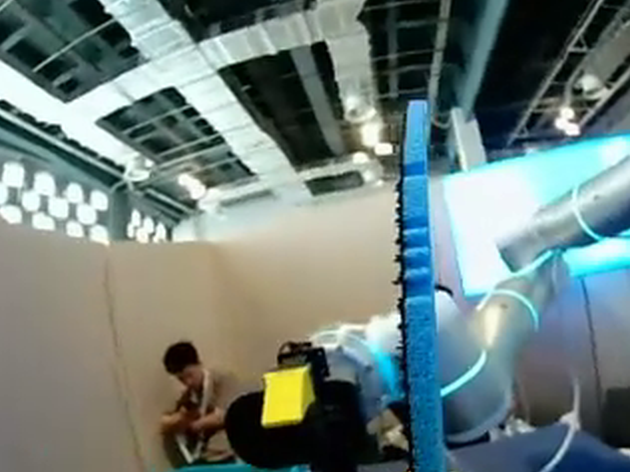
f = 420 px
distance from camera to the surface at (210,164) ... 7316 mm
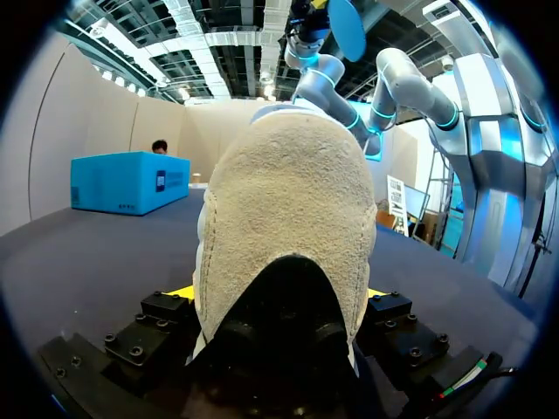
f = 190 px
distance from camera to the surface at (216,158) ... 2279 mm
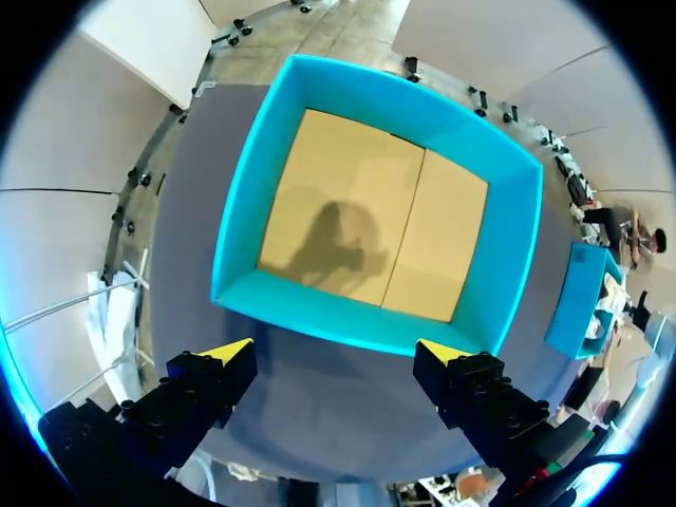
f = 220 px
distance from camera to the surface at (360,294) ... 356 mm
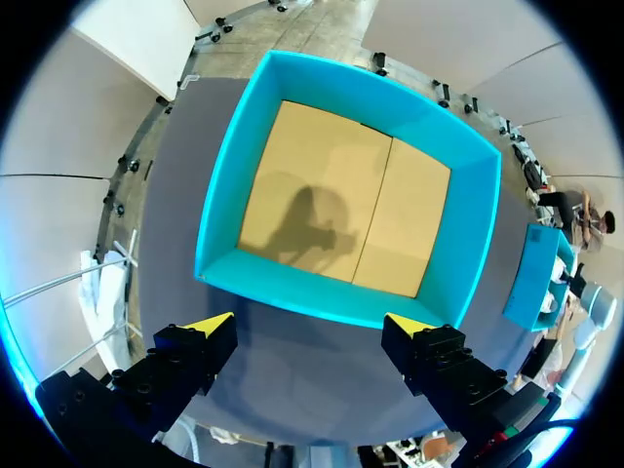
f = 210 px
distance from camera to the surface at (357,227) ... 347 mm
